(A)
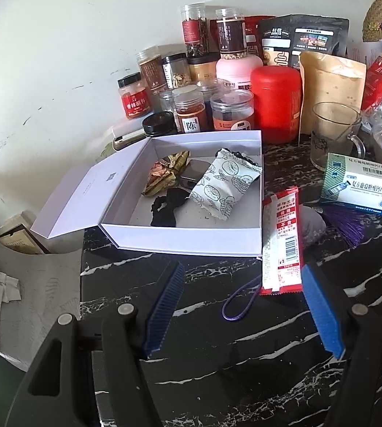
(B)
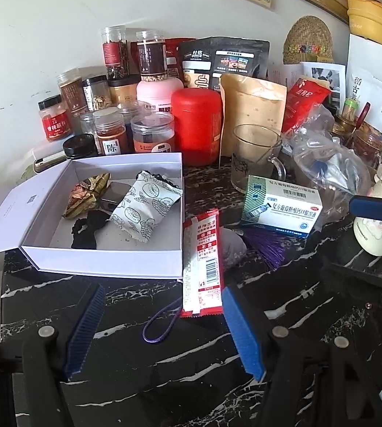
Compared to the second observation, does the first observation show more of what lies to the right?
no
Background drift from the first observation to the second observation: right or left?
left
